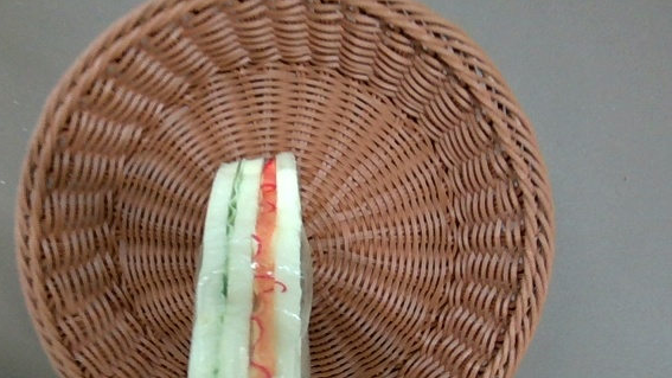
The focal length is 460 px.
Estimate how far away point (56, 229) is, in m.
0.263
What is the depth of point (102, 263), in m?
0.292
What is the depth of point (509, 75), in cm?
28.0
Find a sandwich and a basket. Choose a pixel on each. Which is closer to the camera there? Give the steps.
Sandwich: pixel (250, 305), depth ≈ 20.6 cm
Basket: pixel (424, 198), depth ≈ 27.9 cm
Compare the depths: 20.6 < 27.9
Closer to the camera: sandwich
